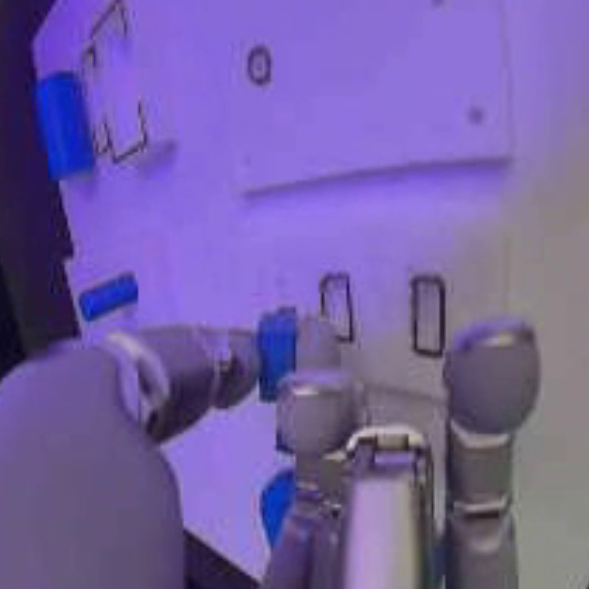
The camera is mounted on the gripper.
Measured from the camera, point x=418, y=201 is 129 millimeters away.
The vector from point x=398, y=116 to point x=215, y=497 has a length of 237 millimeters.
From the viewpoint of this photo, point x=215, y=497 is 261 millimeters away.
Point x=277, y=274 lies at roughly 172 millimeters from the camera.
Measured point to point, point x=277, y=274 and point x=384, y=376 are 59 millimeters apart.
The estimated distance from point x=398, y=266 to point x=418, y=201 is 20 millimeters.
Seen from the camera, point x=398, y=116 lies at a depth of 122 millimeters.
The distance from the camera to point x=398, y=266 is 136 millimeters.
